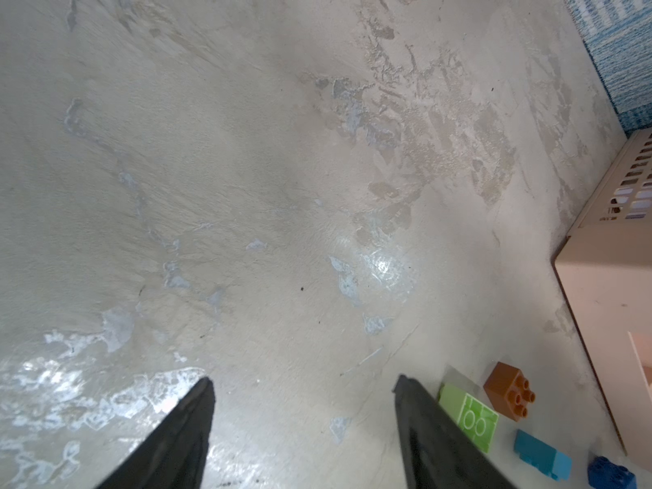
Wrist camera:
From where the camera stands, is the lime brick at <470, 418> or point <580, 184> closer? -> the lime brick at <470, 418>
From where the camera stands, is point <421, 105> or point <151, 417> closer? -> point <151, 417>
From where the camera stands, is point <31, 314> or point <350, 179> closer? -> point <31, 314>
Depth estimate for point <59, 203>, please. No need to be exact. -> about 12 centimetres
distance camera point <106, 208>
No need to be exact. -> about 13 centimetres
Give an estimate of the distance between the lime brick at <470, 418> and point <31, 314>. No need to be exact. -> about 28 centimetres
